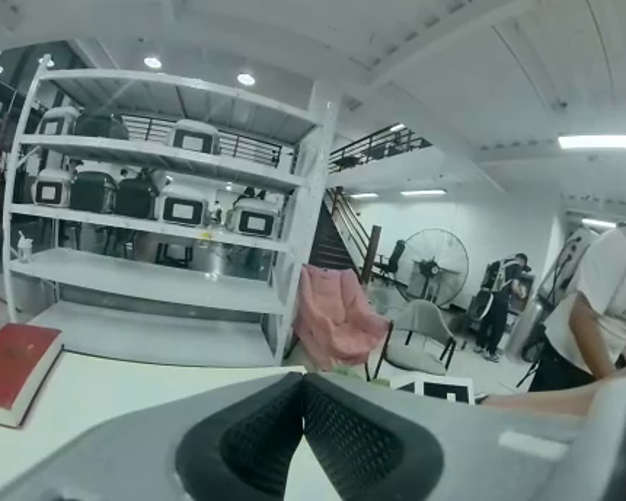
Q: please estimate depth for the point at (476, 143)
A: I'd say 2.70 m.
Q: Report the depth value at the point at (259, 211).
A: I'd estimate 1.48 m.
Q: From where the camera sits, does the point at (287, 319) lie nearer than the point at (369, 289)?
A: Yes
Q: How far away does the point at (415, 143) sit from the point where this was shot?
A: Around 4.69 m.
Q: Depth of the point at (150, 105) from the viewer?
A: It's roughly 1.22 m from the lens.
Q: Please give distance of the point at (192, 121) from the point at (259, 211).
A: Best guess: 0.73 m.
